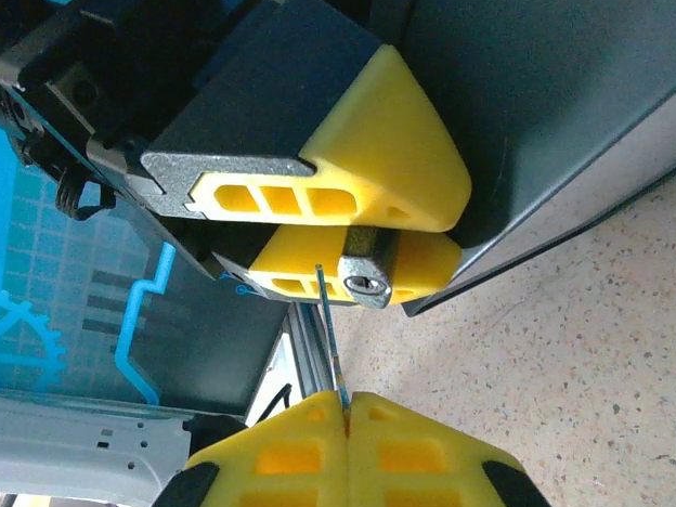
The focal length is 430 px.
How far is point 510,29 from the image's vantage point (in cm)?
7.8

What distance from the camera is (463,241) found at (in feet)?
0.380

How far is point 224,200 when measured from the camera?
0.101m

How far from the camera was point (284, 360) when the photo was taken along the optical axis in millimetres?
656

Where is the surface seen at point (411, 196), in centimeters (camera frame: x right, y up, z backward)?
(1.6, 1.2, -9.0)

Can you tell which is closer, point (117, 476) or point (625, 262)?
point (625, 262)

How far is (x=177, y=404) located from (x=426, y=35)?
78.7 centimetres

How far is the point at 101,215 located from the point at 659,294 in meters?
0.611

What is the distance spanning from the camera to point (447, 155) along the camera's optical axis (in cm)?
9.4

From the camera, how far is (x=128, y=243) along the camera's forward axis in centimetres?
60.2

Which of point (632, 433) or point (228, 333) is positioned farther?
point (228, 333)

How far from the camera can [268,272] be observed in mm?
131

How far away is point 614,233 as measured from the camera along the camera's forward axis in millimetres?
215

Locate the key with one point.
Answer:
(332, 335)

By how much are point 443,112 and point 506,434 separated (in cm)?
21.2

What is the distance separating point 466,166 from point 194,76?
76 mm

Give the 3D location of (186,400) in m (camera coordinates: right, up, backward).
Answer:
(-0.269, -0.261, -0.750)

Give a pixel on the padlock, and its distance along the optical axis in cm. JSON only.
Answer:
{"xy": [368, 277], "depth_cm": 11.2}
